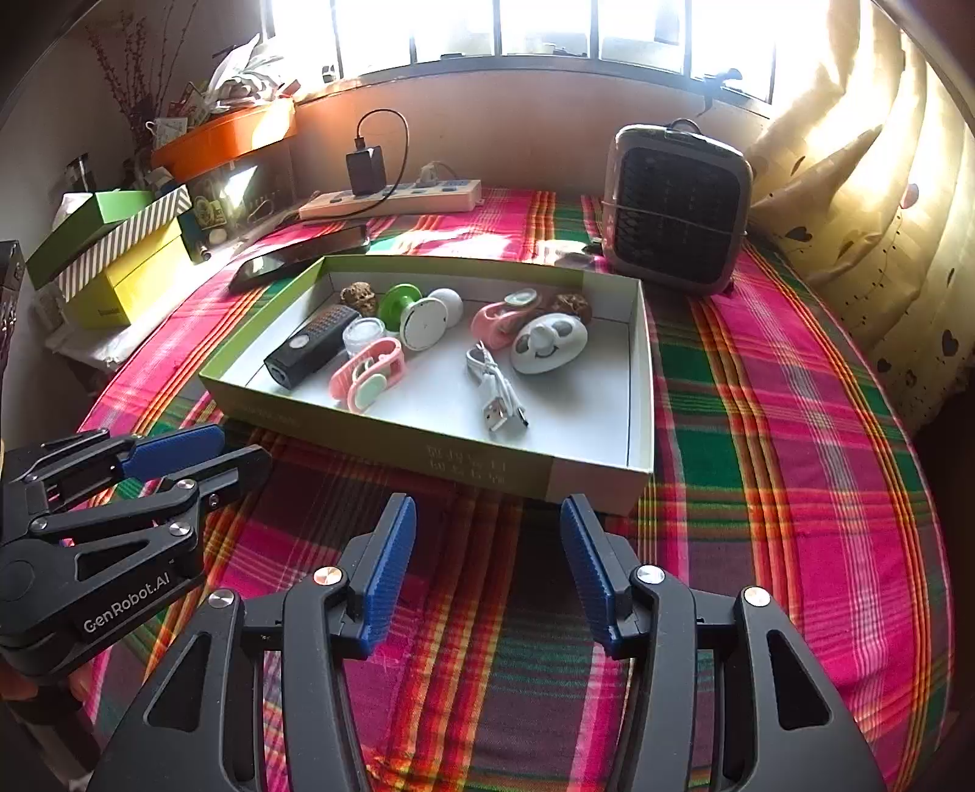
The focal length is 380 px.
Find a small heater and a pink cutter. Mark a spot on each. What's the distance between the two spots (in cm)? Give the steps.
Small heater: at (678, 190), depth ≈ 21.6 cm
Pink cutter: at (381, 359), depth ≈ 20.2 cm
Difference across the image ≈ 24.0 cm
Depth difference = 21.6 − 20.2 = 1.4 cm
Total distance = √(difference across the image² + depth difference²) = √(24.0² + 1.4²) = 24.0 cm
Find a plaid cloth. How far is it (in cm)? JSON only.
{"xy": [790, 485], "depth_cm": 15.2}
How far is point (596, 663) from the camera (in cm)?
11.2
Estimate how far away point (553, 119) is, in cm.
42.1
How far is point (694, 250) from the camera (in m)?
0.238
